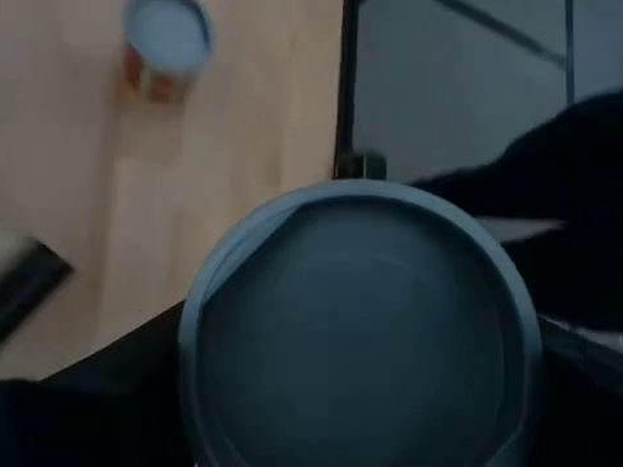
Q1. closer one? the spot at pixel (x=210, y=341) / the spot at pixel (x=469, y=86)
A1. spot at pixel (x=210, y=341)

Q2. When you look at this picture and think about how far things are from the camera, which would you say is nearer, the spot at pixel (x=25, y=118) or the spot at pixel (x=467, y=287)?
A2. spot at pixel (x=467, y=287)

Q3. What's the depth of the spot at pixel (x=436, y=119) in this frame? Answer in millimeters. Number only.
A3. 1617

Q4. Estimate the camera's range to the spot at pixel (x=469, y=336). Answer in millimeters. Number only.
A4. 78

